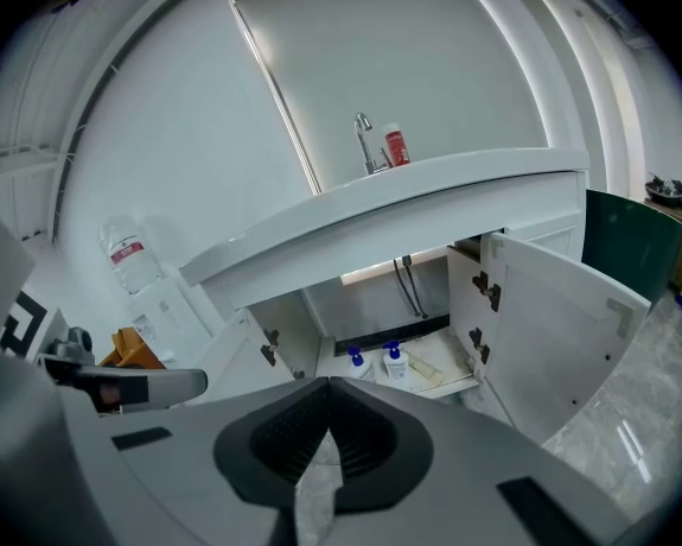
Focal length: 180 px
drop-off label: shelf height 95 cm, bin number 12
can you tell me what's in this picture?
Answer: a gripper is in front of a white sink cabinet with its doors open, showing a couple of pump bottles inside.
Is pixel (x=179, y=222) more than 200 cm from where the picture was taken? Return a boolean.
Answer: false
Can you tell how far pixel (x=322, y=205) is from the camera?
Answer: about 25.6 cm
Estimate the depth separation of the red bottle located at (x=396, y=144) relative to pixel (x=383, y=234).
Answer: about 27.0 cm
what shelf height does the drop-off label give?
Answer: 95 cm
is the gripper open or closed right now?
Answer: it looks closed
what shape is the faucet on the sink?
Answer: it has a curved, hook-like spout.
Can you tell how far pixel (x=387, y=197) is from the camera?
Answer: about 25.2 cm
